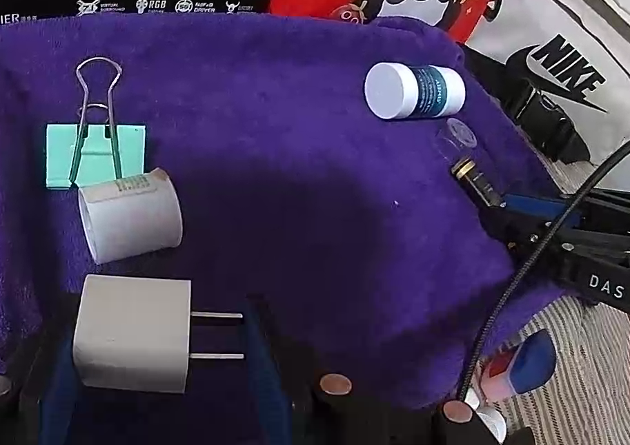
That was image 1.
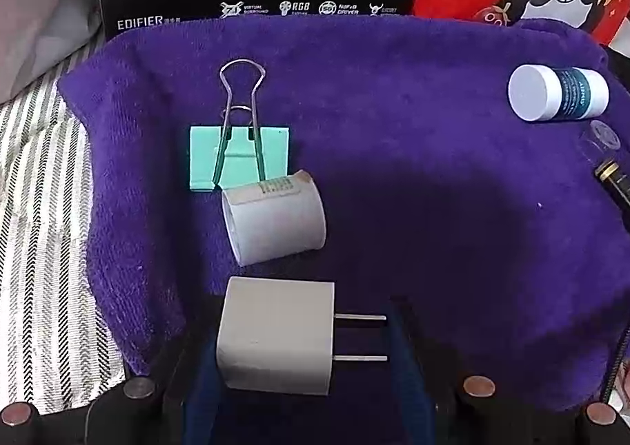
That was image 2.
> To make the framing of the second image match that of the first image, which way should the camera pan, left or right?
Right
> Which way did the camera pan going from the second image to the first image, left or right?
Right
